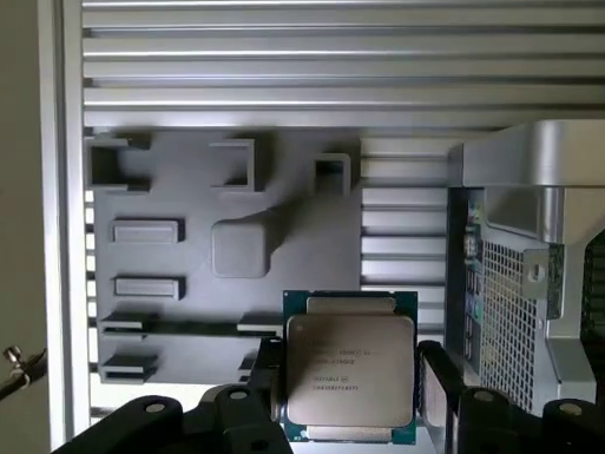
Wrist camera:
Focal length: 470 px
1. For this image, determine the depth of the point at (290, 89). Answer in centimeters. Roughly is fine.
37 cm
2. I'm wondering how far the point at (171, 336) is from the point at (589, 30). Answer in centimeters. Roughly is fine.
41 cm
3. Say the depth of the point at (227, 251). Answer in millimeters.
236 mm
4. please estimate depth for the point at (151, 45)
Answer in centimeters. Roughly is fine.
38 cm
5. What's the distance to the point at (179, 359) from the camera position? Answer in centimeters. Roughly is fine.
39 cm
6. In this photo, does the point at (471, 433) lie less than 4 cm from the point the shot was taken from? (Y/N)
N
